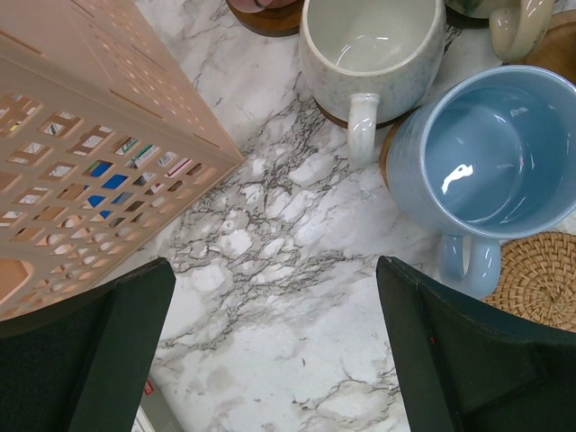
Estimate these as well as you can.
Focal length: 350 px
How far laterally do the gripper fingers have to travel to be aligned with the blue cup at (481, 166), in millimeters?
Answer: right 149
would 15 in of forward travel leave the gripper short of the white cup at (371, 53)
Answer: no
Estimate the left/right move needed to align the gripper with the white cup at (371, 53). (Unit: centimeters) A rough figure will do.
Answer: right 7
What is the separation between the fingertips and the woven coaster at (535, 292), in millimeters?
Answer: 216
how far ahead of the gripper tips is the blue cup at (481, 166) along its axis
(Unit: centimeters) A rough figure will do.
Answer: 11
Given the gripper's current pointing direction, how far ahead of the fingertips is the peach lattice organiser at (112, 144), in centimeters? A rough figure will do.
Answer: 7
